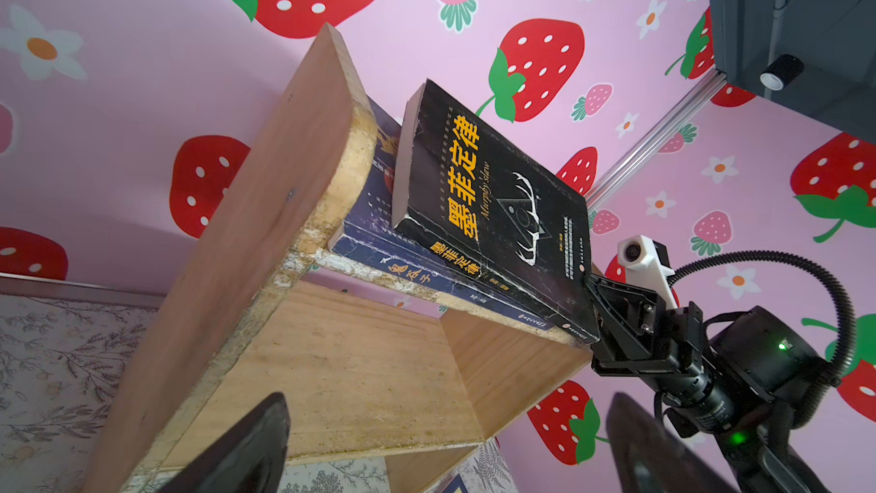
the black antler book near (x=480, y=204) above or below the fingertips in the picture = Above
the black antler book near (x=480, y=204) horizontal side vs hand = Right
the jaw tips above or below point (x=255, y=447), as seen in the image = Above
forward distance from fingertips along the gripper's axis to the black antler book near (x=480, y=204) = 147 mm
